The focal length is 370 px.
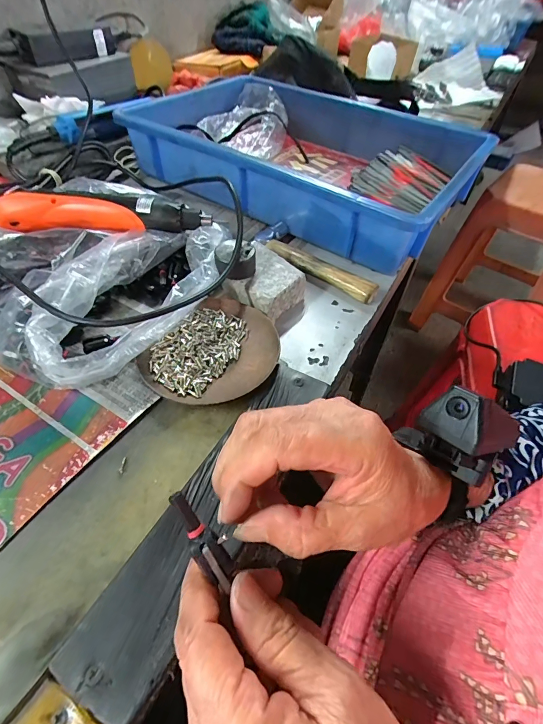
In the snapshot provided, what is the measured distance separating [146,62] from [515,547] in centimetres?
84.7

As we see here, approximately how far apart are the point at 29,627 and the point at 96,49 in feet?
2.39

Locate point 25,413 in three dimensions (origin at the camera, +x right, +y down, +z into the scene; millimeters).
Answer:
(-185, 39, 276)

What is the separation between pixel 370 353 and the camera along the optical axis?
2.777 feet

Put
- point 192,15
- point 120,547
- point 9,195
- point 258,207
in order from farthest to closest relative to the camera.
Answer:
1. point 192,15
2. point 258,207
3. point 9,195
4. point 120,547

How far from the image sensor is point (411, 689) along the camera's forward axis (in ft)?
0.63

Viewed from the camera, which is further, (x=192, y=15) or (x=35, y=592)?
(x=192, y=15)

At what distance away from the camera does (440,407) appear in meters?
0.20

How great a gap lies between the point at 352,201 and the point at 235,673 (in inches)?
14.33

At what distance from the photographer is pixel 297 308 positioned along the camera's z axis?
372 millimetres

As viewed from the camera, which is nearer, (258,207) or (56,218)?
(56,218)

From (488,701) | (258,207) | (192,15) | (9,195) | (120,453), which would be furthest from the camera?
(192,15)

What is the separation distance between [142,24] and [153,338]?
2.279 feet

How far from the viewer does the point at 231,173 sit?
436 mm

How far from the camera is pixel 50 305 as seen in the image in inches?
11.19

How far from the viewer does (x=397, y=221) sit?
34.2 centimetres

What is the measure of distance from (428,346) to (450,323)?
107 mm

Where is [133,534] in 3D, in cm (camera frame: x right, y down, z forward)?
(-8.4, 10.6, 22.5)

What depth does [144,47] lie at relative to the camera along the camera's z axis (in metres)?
0.63

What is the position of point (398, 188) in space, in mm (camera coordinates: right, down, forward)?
(166, -226, 479)

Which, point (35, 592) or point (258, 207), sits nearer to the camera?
point (35, 592)

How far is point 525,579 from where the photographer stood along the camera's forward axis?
0.566 ft

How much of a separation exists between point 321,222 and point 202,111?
1.054 ft
